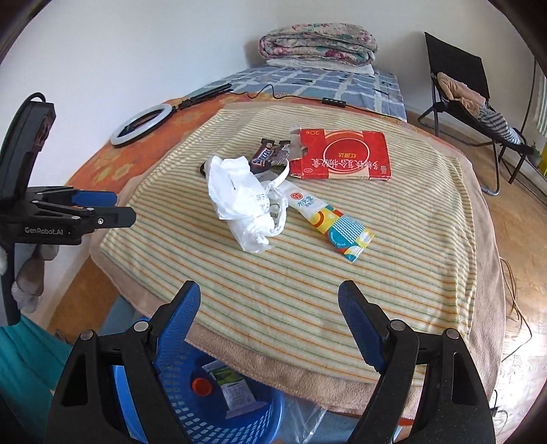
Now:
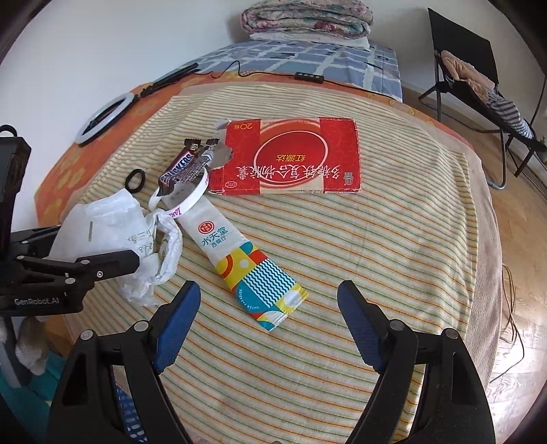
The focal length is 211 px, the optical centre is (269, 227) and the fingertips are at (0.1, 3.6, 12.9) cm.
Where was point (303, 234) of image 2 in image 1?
[360, 203]
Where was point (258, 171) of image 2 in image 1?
[326, 162]
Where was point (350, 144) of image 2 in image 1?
[382, 148]
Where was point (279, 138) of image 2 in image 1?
[338, 142]
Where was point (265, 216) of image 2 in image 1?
[332, 193]
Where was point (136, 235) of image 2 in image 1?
[260, 195]
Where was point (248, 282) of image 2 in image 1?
[336, 227]
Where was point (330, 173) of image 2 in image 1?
[372, 166]
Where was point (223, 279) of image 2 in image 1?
[316, 228]
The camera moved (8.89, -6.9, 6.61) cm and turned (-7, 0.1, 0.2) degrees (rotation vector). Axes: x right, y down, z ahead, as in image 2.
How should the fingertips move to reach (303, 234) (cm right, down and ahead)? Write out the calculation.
Match in image 1: (360, 203)
Lens distortion: too large to triangulate
Estimated depth ~ 18.6 cm
Right of the camera = (x - centre x) * depth / focal length = (303 - 269) * 18.6 / 211 = 3.0 cm
Down from the camera = (y - centre y) * depth / focal length = (234 - 227) * 18.6 / 211 = 0.6 cm
Offset = (right, down, depth) - fingertips = (3.0, 0.6, 18.6) - (0.1, 3.6, 12.9) = (2.9, -3.0, 5.7) cm
Is that point where the fingertips would close? no
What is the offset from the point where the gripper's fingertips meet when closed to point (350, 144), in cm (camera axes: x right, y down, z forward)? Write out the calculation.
Match in image 1: (382, 148)
Lens distortion: too large to triangulate
Estimated depth ~ 18.3 cm
Right of the camera ~ 7.9 cm
Down from the camera ~ -8.1 cm
Offset = (right, down, depth) - fingertips = (7.9, -8.1, 18.3) - (0.1, 3.6, 12.9) = (7.8, -11.7, 5.4) cm
Is that point where the fingertips would close? no
